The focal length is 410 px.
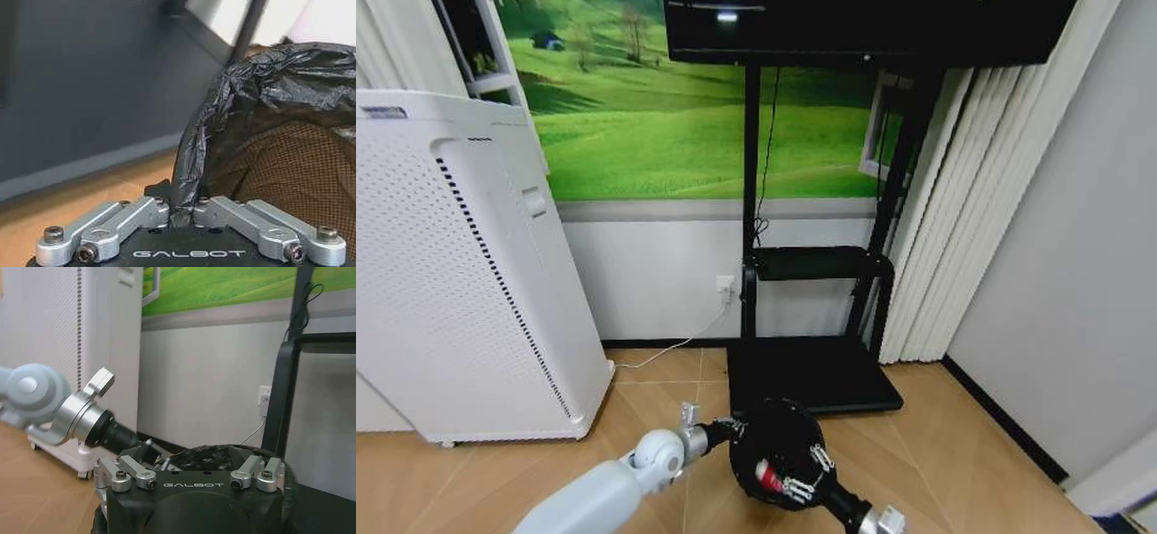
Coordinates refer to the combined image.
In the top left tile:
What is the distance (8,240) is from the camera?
18.75 inches

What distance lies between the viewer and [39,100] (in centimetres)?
53.9

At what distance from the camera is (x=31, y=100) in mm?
532

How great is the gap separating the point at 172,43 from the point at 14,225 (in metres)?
0.488

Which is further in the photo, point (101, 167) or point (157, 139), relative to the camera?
point (157, 139)

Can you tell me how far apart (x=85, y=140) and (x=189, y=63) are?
1.139ft

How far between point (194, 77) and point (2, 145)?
40.6cm

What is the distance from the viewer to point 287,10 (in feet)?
3.819

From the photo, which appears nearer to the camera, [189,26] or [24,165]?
[24,165]

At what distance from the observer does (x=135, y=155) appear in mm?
553

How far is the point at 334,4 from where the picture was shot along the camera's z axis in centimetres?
116.1

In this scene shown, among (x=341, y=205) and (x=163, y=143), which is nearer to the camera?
(x=341, y=205)

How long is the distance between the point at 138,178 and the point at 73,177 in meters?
0.160

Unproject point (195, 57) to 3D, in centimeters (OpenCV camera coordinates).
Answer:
(3.6, -15.6, 83.6)

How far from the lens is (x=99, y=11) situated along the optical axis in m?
0.800

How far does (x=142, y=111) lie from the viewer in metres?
0.625

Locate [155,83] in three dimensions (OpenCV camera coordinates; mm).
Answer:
(-40, -86, 696)
